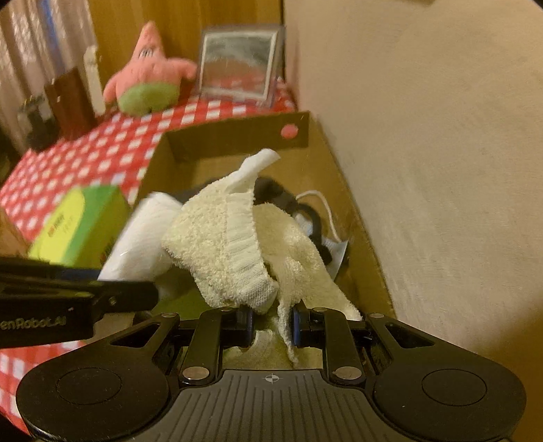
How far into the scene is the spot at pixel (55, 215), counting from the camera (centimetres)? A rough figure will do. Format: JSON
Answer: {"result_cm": 22}
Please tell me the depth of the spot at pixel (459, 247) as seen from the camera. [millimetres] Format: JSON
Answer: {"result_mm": 94}
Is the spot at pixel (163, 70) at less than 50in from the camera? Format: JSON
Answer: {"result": true}
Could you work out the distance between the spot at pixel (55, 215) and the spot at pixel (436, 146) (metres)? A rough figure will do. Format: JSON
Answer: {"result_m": 0.35}
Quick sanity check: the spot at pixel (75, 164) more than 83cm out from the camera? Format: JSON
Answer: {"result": false}
